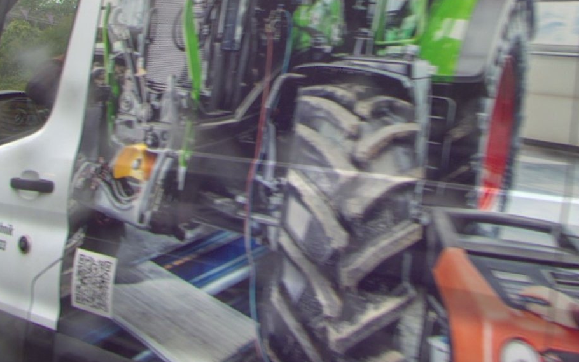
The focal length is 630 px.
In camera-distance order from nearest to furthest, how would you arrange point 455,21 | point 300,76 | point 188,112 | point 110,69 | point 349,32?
point 455,21 → point 349,32 → point 300,76 → point 188,112 → point 110,69

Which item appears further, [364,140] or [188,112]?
[188,112]

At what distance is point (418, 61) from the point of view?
133cm

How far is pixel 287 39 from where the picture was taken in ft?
5.04

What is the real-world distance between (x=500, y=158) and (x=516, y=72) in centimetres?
24

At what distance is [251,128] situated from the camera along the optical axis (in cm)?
164

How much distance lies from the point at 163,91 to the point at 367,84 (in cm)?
81

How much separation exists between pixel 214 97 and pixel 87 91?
55 cm

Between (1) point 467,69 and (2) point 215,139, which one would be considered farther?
(2) point 215,139

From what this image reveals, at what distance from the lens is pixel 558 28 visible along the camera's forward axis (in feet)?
3.94

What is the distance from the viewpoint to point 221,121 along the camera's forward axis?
174 centimetres

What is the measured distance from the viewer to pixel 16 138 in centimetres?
229

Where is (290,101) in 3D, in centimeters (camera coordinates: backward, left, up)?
(-162, 0, 20)

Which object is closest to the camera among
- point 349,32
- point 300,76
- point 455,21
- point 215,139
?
point 455,21

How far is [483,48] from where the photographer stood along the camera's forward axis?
1296 mm

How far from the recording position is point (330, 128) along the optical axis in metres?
1.43

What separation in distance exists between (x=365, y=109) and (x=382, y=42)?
0.15 meters

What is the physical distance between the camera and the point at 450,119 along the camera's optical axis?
1359mm

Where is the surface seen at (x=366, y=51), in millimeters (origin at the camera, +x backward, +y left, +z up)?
(-1426, -177, 287)

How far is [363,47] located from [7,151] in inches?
69.3

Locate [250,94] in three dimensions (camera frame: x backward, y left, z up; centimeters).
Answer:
(-171, 11, 23)

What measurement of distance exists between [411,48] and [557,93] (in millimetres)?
355

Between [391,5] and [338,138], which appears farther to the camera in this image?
[338,138]
